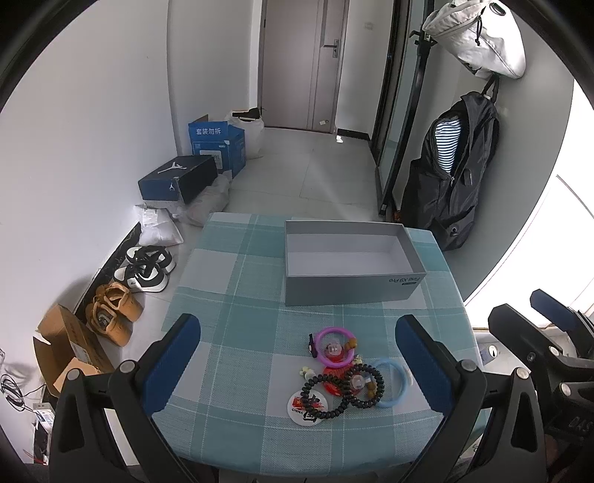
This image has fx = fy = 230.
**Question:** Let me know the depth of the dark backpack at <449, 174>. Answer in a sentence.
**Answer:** The scene depth at the dark backpack at <449, 174> is 17.0 inches.

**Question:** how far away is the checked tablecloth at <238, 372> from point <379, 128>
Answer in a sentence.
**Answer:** The real-world distance between point <379, 128> and the checked tablecloth at <238, 372> is approximately 87.7 inches.

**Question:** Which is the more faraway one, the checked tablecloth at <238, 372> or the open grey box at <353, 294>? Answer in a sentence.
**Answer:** Comparing the open grey box at <353, 294> and the checked tablecloth at <238, 372>, the more distant object is the open grey box.

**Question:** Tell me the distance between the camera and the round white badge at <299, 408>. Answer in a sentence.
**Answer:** The round white badge at <299, 408> has a depth from the camera of 7.9 inches.

